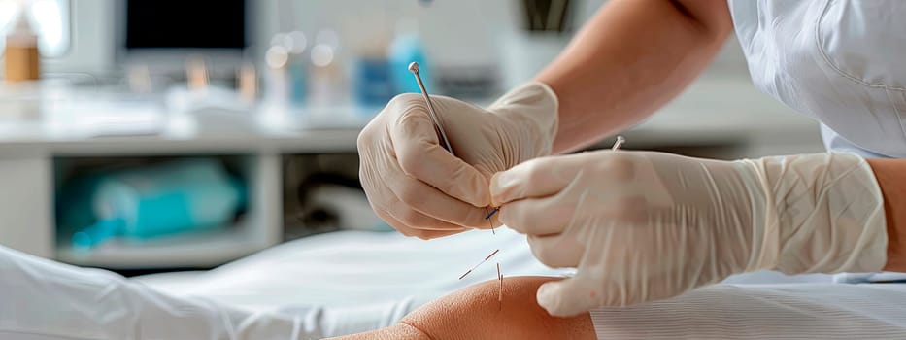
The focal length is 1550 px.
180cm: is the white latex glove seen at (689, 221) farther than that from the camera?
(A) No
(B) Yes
(A)
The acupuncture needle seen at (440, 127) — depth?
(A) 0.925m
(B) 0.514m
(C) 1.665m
(A)
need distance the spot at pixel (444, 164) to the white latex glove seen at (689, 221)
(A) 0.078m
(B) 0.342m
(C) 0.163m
(C)
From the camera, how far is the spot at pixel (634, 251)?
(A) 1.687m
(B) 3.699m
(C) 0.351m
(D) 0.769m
(D)
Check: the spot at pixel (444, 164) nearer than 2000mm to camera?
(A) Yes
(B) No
(A)
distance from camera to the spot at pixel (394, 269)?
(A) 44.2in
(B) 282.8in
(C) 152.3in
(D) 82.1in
(A)
